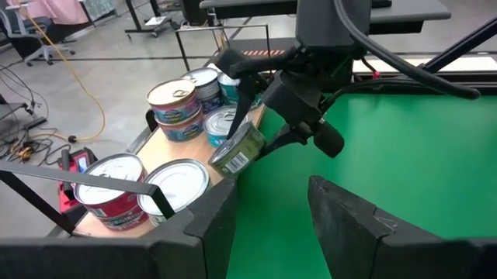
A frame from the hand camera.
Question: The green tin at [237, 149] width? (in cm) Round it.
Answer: It measures about 5 cm.

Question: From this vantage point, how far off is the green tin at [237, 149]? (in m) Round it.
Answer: I'd estimate 0.32 m.

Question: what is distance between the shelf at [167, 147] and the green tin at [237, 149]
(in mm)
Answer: Approximately 190 mm.

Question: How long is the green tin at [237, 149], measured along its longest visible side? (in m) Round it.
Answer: Roughly 0.08 m.

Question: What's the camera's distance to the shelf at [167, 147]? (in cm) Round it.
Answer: 45 cm, roughly.

